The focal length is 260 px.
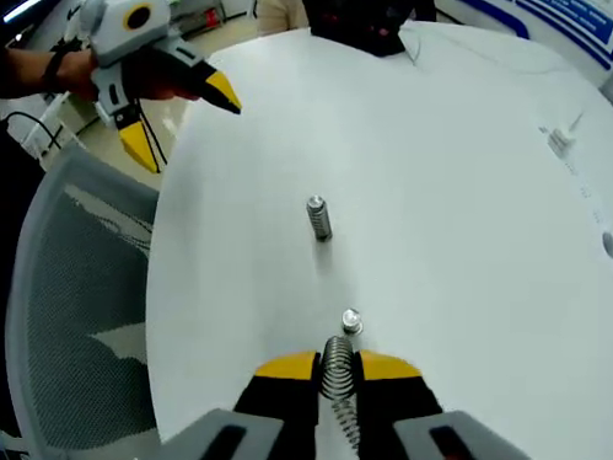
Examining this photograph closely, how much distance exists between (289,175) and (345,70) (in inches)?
9.56

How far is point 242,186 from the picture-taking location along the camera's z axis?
29.1 cm

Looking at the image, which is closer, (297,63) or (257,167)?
(257,167)

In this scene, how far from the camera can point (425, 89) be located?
1.078ft

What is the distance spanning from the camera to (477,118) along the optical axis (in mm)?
286

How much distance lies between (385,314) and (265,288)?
10.8 cm

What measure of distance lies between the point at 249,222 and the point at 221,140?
0.494 ft

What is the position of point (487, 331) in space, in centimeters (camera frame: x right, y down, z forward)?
(15.6, 9.1, 17.4)

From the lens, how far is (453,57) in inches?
14.80

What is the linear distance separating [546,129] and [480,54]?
26.1cm

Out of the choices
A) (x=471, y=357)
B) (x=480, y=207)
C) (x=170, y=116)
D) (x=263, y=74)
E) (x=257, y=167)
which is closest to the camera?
(x=471, y=357)

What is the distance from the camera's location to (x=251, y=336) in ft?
0.697

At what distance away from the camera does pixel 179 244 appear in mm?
271

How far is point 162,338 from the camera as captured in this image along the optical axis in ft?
0.732

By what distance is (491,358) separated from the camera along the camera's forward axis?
0.162m

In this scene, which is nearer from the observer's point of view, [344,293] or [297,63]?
[344,293]

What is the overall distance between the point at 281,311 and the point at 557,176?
391mm

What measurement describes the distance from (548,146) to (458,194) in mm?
220

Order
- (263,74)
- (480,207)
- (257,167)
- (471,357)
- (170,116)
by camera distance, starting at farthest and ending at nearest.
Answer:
1. (170,116)
2. (263,74)
3. (257,167)
4. (480,207)
5. (471,357)

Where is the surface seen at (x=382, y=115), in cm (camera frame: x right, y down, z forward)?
(9.8, -15.4, 31.0)

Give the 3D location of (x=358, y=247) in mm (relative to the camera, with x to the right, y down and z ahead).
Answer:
(47, 16, 233)

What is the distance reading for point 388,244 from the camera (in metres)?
0.229

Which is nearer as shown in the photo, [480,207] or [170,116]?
[480,207]
